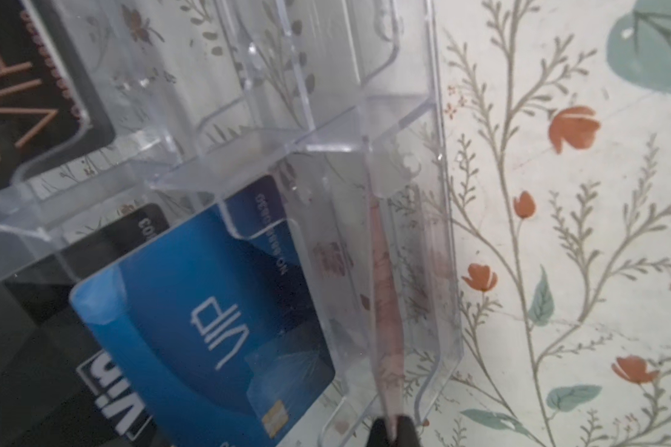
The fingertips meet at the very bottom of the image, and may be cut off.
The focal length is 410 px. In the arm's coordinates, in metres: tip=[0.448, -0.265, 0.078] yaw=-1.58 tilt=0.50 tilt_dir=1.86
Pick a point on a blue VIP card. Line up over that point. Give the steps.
Blue VIP card: pixel (202, 317)
Spot straight below the gripper: (470, 272)
Offset right in the picture ≈ -0.053 m
Offset up in the picture ≈ 0.014 m (as if seen from straight overhead; perspective puts the point's pixel below the landing spot)
Picture right, in the arm's axes = (cos(yaw), sin(yaw)) = (cos(-1.58), sin(-1.58)) = (-0.009, -1.000)
Picture up, in the arm's axes = (-sin(yaw), cos(yaw)) = (1.000, -0.009)
Move = offset right × picture right + offset up × picture up = -0.053 × (-0.009, -1.000) + 0.014 × (1.000, -0.009) = (0.014, 0.053) m
Goal = tip + move = (0.448, -0.265) + (0.014, 0.053) = (0.462, -0.212) m
Distance to move = √(0.014² + 0.053²) = 0.055 m
Lined up to begin with (within 0.02 m)? 0.055 ≥ 0.02, so no
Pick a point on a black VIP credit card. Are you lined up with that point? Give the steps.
Black VIP credit card: pixel (8, 354)
Spot straight below the gripper: (470, 272)
Offset right in the picture ≈ -0.071 m
Offset up in the picture ≈ 0.024 m (as if seen from straight overhead; perspective puts the point's pixel below the landing spot)
Picture right, in the arm's axes = (cos(yaw), sin(yaw)) = (cos(-1.58), sin(-1.58)) = (-0.009, -1.000)
Picture up, in the arm's axes = (-sin(yaw), cos(yaw)) = (1.000, -0.009)
Move = offset right × picture right + offset up × picture up = -0.071 × (-0.009, -1.000) + 0.024 × (1.000, -0.009) = (0.025, 0.071) m
Goal = tip + move = (0.448, -0.265) + (0.025, 0.071) = (0.473, -0.194) m
Distance to move = √(0.025² + 0.071²) = 0.075 m
Lined up (within 0.02 m)? 0.075 ≥ 0.02, so no
